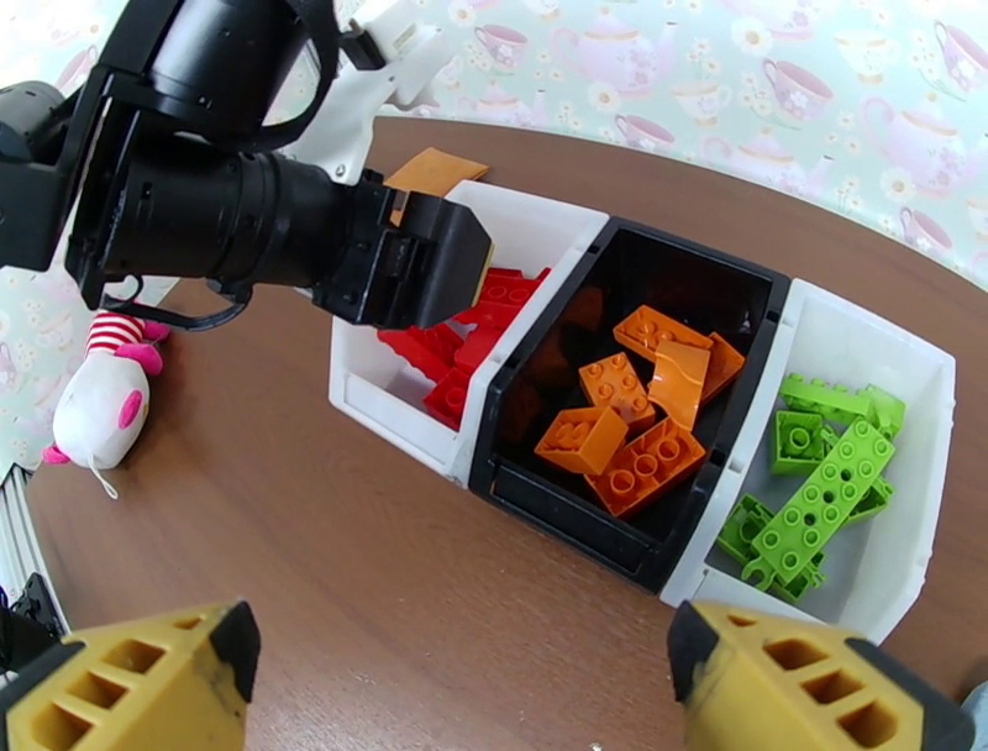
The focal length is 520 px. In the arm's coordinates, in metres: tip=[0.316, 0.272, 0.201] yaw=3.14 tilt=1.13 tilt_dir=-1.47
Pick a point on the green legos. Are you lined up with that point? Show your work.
Green legos: at (821, 494)
Going straight down, the gripper lands at: (558, 683)
Gap right in the image: about 0.148 m
Gap up in the image: about 0.066 m
Image right, in the arm's axes = (cos(yaw), sin(yaw)) = (cos(3.14), sin(3.14)) = (-1.000, 0.002)
Image up, in the arm's axes = (-sin(yaw), cos(yaw)) = (-0.002, -1.000)
Move = gap right * image right + gap up * image up = 0.148 * (-1.000, 0.002) + 0.066 * (-0.002, -1.000) = (-0.148, -0.066) m
Goal = tip + move = (0.316, 0.272) + (-0.148, -0.066) = (0.168, 0.206) m
Distance to move = sqrt((-0.148)^2 + (-0.066)^2) = 0.162 m
Lined up (within 0.02 m)? 0.162 >= 0.02, so no
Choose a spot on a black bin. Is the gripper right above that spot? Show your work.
Black bin: at (494, 408)
Going straight down, the gripper lands at: (558, 683)
Gap right in the image: about -0.017 m
Gap up in the image: about 0.130 m
Image right, in the arm's axes = (cos(yaw), sin(yaw)) = (cos(3.14), sin(3.14)) = (-1.000, 0.002)
Image up, in the arm's axes = (-sin(yaw), cos(yaw)) = (-0.002, -1.000)
Move = gap right * image right + gap up * image up = -0.017 * (-1.000, 0.002) + 0.130 * (-0.002, -1.000) = (0.017, -0.130) m
Goal = tip + move = (0.316, 0.272) + (0.017, -0.130) = (0.333, 0.142) m
Distance to move = sqrt(0.017^2 + (-0.130)^2) = 0.131 m
Lined up (within 0.02 m)? 0.131 >= 0.02, so no
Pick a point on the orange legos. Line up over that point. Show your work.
Orange legos: at (629, 420)
Going straight down, the gripper lands at: (558, 683)
Gap right in the image: about 0.053 m
Gap up in the image: about 0.140 m
Image right, in the arm's axes = (cos(yaw), sin(yaw)) = (cos(3.14), sin(3.14)) = (-1.000, 0.002)
Image up, in the arm's axes = (-sin(yaw), cos(yaw)) = (-0.002, -1.000)
Move = gap right * image right + gap up * image up = 0.053 * (-1.000, 0.002) + 0.140 * (-0.002, -1.000) = (-0.053, -0.140) m
Goal = tip + move = (0.316, 0.272) + (-0.053, -0.140) = (0.263, 0.132) m
Distance to move = sqrt((-0.053)^2 + (-0.140)^2) = 0.150 m
Lined up to begin with (within 0.02 m)? 0.150 >= 0.02, so no
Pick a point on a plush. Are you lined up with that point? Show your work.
Plush: at (104, 402)
Going straight down, the gripper lands at: (558, 683)
Gap right in the image: about -0.365 m
Gap up in the image: about 0.191 m
Image right, in the arm's axes = (cos(yaw), sin(yaw)) = (cos(3.14), sin(3.14)) = (-1.000, 0.002)
Image up, in the arm's axes = (-sin(yaw), cos(yaw)) = (-0.002, -1.000)
Move = gap right * image right + gap up * image up = -0.365 * (-1.000, 0.002) + 0.191 * (-0.002, -1.000) = (0.365, -0.192) m
Goal = tip + move = (0.316, 0.272) + (0.365, -0.192) = (0.681, 0.080) m
Distance to move = sqrt(0.365^2 + (-0.192)^2) = 0.412 m
Lined up (within 0.02 m)? 0.412 >= 0.02, so no
